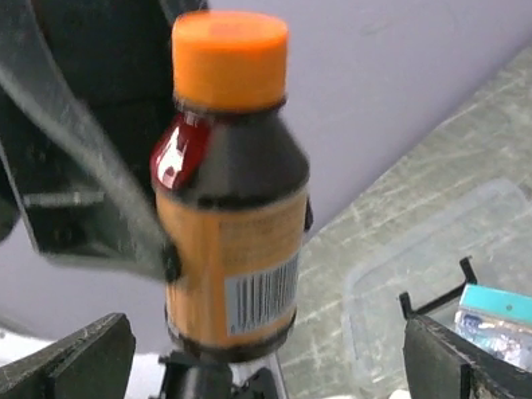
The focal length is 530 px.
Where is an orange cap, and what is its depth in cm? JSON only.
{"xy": [229, 54], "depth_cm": 12.0}
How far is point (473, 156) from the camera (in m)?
0.616
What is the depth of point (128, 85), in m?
0.209
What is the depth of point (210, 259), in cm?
14.5
